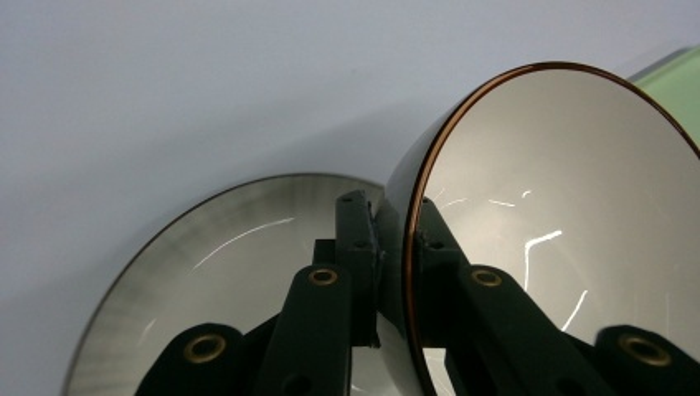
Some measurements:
For this image, determine the depth of the spot at (243, 322).
=> 17.1 cm
For this image, determine the depth of the spot at (55, 344).
=> 15.3 cm
For this image, determine the depth of the spot at (70, 372).
=> 15.0 cm
For this image, determine the depth of the spot at (423, 329).
=> 8.0 cm
For this image, determine the depth of the spot at (35, 129).
=> 18.0 cm
For this image, determine the depth of the spot at (619, 367).
=> 5.4 cm
